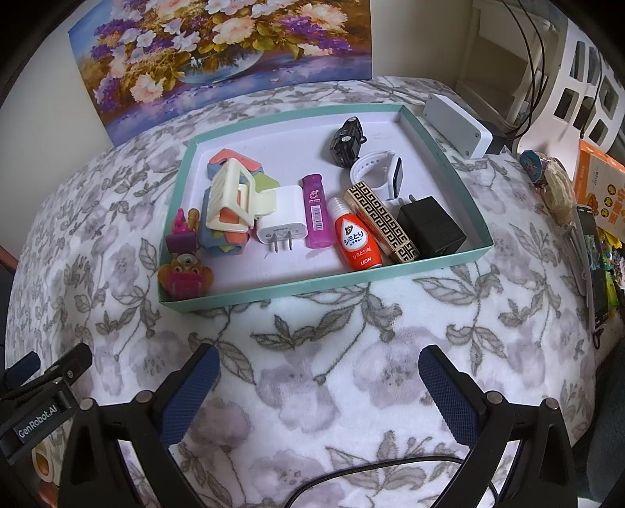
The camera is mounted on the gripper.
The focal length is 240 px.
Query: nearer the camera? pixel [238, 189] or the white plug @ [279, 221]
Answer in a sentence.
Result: Pretty sure it's pixel [238, 189].
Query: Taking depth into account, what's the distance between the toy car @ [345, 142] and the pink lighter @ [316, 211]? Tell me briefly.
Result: Around 3.3in, point to point.
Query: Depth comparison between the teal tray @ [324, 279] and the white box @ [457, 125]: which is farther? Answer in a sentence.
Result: The white box sits farther back.
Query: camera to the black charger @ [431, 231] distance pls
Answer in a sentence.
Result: It's about 6.9in away.
